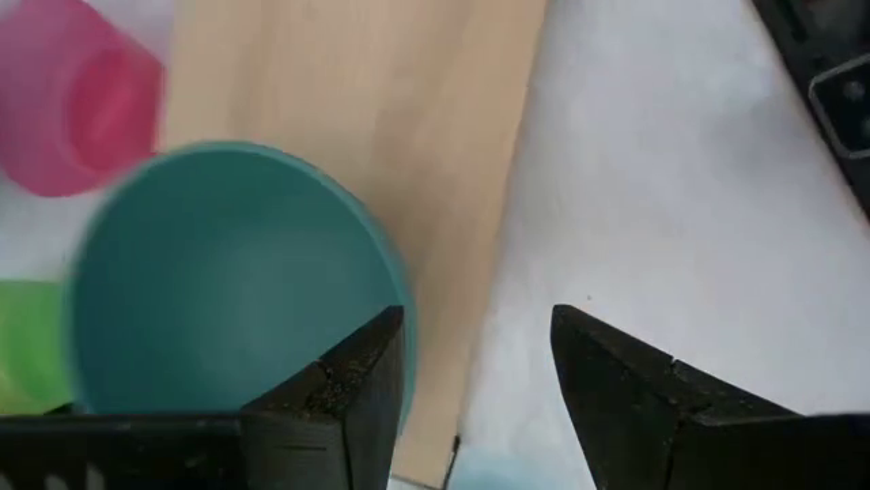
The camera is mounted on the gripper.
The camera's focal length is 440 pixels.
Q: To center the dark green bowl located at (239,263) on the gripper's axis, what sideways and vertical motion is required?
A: Move the gripper 10.8 cm left and 2.5 cm down.
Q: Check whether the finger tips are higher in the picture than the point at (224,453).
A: Yes.
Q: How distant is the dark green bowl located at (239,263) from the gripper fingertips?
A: My estimate: 15.1 cm.
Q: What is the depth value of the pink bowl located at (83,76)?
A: About 28.8 cm.
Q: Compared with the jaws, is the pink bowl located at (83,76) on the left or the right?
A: I'm going with left.
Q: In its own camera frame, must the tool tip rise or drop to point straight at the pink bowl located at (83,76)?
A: Up in the wrist-cam view.
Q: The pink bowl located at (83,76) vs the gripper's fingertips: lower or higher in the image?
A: In the image, the pink bowl located at (83,76) appears higher than the gripper's fingertips.
